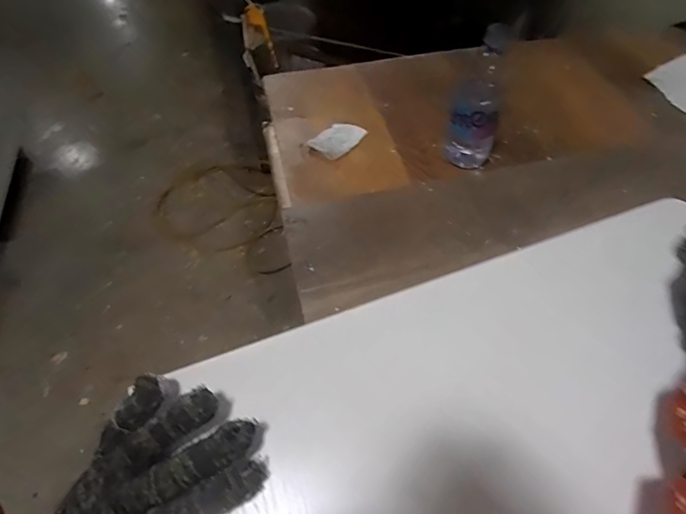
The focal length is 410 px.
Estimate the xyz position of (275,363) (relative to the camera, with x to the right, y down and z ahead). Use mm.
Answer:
(-49, 79, 312)

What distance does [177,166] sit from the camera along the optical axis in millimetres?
1700

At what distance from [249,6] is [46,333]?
122.5 centimetres

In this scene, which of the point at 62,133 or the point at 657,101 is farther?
the point at 62,133

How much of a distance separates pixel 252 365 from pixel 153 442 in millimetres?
76

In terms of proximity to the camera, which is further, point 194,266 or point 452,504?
point 194,266

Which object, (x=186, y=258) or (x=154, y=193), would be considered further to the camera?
(x=154, y=193)

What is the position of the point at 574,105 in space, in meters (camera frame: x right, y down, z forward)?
(0.415, -0.272, 0.684)

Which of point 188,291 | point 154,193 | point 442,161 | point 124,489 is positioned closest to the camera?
point 124,489

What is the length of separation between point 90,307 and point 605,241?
152.4 centimetres

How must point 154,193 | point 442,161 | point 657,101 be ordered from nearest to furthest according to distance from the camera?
point 442,161
point 657,101
point 154,193

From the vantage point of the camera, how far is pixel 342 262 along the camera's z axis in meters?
0.50

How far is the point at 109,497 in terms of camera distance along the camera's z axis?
0.25 meters

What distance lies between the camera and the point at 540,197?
21.14 inches

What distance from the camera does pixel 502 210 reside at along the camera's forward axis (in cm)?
53.5

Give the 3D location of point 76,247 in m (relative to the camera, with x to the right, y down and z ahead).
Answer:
(-0.961, -0.036, 1.596)

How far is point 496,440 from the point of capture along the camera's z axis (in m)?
0.28

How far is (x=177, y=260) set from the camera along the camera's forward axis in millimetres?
1511

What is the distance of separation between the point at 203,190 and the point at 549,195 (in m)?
1.43

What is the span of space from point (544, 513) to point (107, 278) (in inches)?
62.94

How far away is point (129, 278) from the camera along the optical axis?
1486 millimetres

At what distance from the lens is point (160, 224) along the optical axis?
1.63 metres

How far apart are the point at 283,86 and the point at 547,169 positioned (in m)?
0.45
